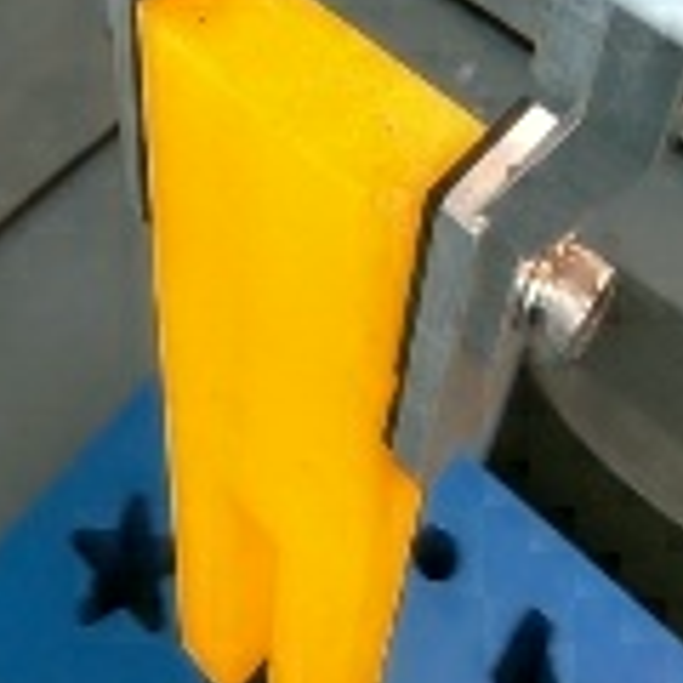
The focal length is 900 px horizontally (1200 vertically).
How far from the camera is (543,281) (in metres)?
0.117

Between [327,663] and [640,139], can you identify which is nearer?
[640,139]

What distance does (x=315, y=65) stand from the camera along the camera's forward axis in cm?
12.9

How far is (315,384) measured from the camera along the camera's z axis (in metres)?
0.140

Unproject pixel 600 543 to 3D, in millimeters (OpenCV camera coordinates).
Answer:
(103, 61, 365)

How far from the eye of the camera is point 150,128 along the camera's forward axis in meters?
0.142

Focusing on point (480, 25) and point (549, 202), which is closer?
point (549, 202)

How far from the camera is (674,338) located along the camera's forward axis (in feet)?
1.418

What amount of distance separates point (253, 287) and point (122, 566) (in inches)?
8.41

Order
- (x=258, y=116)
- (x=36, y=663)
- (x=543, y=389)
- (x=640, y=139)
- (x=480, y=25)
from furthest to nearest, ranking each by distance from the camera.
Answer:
1. (x=480, y=25)
2. (x=543, y=389)
3. (x=36, y=663)
4. (x=258, y=116)
5. (x=640, y=139)

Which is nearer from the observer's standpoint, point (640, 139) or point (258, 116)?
point (640, 139)

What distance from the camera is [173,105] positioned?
13.6 cm

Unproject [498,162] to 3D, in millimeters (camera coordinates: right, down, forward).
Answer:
(18, -16, 112)

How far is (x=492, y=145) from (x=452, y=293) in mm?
15

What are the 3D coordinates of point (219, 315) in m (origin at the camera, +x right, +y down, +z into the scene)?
(-0.021, -0.003, 0.151)

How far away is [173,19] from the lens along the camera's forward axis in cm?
13.2

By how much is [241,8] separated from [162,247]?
0.035 m

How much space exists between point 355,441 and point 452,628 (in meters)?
0.186

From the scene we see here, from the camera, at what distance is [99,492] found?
0.320 m

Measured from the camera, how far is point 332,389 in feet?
0.454

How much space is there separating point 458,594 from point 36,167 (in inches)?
11.00

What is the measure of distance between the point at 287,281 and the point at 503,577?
214 millimetres

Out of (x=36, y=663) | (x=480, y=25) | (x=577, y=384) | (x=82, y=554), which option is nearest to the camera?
(x=36, y=663)
